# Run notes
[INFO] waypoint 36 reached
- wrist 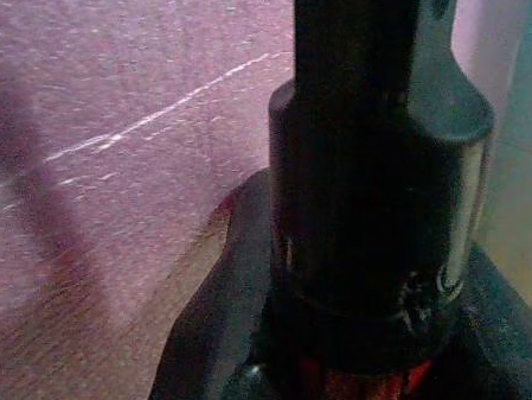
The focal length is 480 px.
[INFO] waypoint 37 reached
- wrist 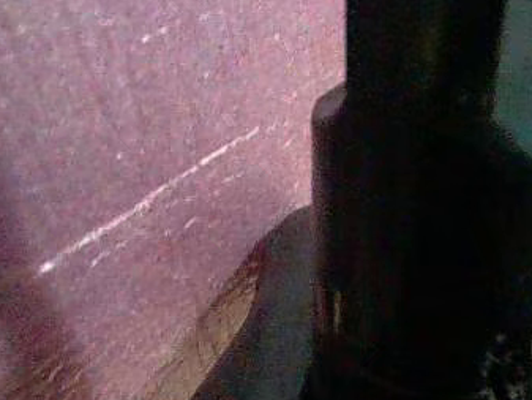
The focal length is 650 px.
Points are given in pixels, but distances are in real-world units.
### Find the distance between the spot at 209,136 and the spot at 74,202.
2.1 cm.

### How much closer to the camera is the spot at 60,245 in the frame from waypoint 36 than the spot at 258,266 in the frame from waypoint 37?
2.4 cm.

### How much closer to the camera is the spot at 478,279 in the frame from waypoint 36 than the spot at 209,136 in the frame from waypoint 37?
2.5 cm.

